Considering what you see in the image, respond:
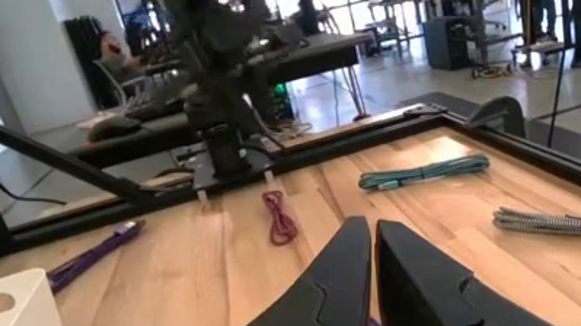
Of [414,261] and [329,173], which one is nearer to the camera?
[414,261]

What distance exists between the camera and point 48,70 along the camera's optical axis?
5536 mm

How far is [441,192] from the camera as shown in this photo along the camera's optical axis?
56.2cm

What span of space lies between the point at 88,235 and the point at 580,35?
435.3 cm

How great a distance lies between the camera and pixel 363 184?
2.054ft

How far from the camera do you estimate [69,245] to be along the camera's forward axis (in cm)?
70.6

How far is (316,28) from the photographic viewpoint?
1.439 m

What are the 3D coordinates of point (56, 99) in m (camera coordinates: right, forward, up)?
(-2.675, 5.641, 0.731)

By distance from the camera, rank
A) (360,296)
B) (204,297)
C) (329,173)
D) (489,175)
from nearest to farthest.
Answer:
1. (360,296)
2. (204,297)
3. (489,175)
4. (329,173)

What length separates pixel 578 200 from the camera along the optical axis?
46.8cm

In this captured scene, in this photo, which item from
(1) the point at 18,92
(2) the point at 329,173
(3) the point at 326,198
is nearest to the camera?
(3) the point at 326,198

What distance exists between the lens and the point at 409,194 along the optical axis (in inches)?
23.00

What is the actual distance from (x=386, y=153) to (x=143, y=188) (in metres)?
0.382

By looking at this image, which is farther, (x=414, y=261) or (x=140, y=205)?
(x=140, y=205)

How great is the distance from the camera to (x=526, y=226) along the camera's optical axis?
0.438 meters

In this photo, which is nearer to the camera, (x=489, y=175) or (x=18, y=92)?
(x=489, y=175)

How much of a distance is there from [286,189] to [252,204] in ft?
0.176

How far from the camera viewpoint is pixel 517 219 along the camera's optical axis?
44.4 centimetres

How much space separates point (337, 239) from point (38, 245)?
29.85 inches

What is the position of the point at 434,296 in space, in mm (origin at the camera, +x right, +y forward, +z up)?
(21, 67, -19)

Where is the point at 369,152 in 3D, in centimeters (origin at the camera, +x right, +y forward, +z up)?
(12.9, 76.2, 1.8)

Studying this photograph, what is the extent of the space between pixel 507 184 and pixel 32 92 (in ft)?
19.732

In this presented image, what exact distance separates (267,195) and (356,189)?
0.418 feet
